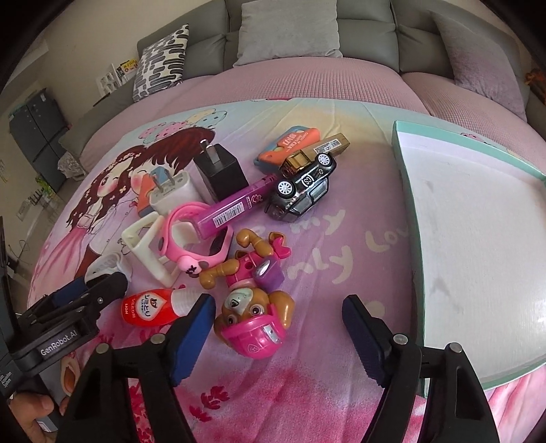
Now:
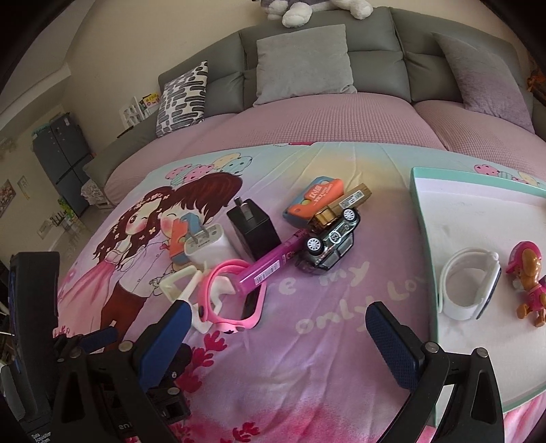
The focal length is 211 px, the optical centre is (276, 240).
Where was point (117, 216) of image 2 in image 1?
[90, 181]
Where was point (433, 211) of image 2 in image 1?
[415, 166]
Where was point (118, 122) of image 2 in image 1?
[95, 90]
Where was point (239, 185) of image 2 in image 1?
[211, 138]
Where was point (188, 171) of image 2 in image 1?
[161, 129]
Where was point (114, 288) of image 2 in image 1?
[85, 252]
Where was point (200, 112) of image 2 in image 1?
[178, 75]
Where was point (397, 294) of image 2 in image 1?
[376, 245]
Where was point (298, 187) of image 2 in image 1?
[271, 137]
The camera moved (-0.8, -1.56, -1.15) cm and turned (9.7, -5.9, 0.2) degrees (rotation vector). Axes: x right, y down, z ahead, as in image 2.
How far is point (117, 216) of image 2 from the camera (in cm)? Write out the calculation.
Match in image 1: (90, 181)
Lens distortion: too large to triangulate
Depth by eye ~ 37.1 cm
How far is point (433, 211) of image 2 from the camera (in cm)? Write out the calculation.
Match in image 1: (415, 166)
Lens distortion: too large to triangulate
Depth by eye ~ 17.1 cm
